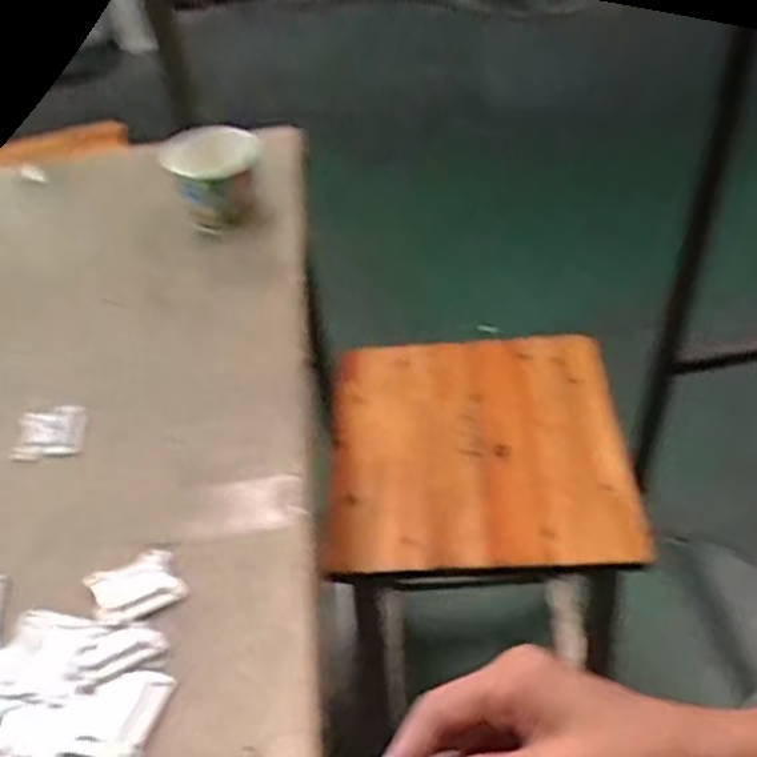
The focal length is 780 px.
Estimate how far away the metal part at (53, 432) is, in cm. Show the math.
Opposite edges: (11, 449), (84, 439)
Physical size ≈ 6.0 cm
Size in pixels = √((84 − 11)² + (449 − 439)²) = 74 px
Depth = focal length × physical size ÷ size in pixels = 780 × 6.0 ÷ 74 = 63.2 cm
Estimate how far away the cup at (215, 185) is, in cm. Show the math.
Opposite edges: (210, 125), (210, 233)
Physical size ≈ 11.0 cm
Size in pixels = 233 − 125 = 108 px
Depth = focal length × physical size ÷ size in pixels = 780 × 11.0 ÷ 108 = 79.4 cm
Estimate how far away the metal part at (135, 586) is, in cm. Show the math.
Opposite edges: (94, 613), (182, 578)
Physical size ≈ 6.4 cm
Size in pixels = √((182 − 94)² + (613 − 578)²) = 95 px
Depth = focal length × physical size ÷ size in pixels = 780 × 6.4 ÷ 95 = 52.5 cm
